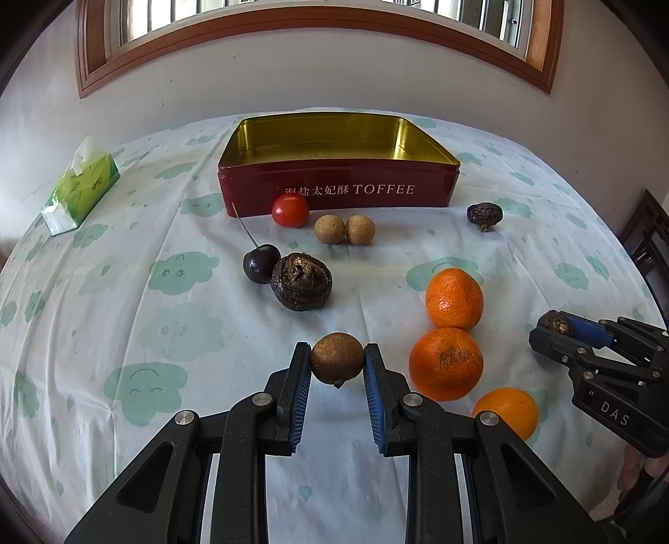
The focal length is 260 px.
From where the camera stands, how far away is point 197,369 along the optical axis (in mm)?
132

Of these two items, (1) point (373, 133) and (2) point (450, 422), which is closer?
(2) point (450, 422)

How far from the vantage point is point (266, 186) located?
0.201 meters

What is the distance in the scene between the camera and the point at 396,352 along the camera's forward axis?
0.148 metres

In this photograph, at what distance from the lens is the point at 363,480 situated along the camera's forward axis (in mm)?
101

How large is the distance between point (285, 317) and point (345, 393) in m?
0.061

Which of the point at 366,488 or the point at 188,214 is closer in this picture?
the point at 366,488

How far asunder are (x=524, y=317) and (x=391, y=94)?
66.0 cm

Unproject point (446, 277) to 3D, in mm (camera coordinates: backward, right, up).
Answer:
(-146, 67, 3)

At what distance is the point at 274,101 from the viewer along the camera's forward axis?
54.2cm

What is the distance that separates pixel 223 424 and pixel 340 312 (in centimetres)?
10.8

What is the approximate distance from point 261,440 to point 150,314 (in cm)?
14.7

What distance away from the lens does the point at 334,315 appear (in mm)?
163

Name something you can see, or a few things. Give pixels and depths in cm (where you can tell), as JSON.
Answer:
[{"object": "open red toffee tin", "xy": [339, 168], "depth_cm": 20.1}, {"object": "green tissue pack", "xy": [81, 186]}, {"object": "table", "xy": [126, 334], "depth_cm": 13.9}, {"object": "wood-framed barred window", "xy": [317, 25]}]

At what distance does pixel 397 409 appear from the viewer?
0.239ft

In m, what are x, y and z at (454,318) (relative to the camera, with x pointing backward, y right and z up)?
(-0.138, 0.069, -0.020)

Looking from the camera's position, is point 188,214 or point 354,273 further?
point 188,214

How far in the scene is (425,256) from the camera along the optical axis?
202 mm
